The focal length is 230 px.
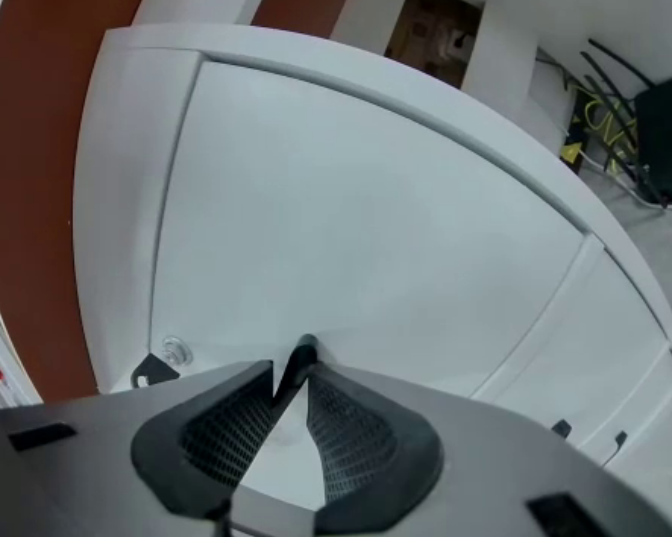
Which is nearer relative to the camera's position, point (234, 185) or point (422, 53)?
point (234, 185)

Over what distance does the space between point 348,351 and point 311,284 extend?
1.64 inches

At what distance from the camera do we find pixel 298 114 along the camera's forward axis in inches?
2.89

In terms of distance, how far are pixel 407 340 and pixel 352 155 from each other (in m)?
0.085

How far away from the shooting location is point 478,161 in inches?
3.26

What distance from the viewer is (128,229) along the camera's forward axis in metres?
0.086

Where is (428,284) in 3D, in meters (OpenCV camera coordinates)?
(0.040, 0.007, 0.099)

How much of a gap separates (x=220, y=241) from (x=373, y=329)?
8.0cm

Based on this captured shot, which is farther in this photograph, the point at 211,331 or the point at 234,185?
the point at 211,331

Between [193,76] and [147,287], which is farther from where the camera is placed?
[147,287]

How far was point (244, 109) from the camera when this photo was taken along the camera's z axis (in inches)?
2.84

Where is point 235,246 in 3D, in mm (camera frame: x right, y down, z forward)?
(-43, -9, 92)

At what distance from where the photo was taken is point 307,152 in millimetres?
79

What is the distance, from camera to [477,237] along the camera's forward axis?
95mm

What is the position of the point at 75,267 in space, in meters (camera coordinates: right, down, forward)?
(-0.158, 0.003, 0.086)

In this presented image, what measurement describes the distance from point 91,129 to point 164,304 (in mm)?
96

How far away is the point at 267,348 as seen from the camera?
0.339 ft

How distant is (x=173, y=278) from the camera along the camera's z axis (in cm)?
9.4

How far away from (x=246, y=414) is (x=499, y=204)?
0.446 ft

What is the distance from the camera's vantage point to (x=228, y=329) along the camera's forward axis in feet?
0.343

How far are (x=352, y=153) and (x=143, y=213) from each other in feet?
0.328
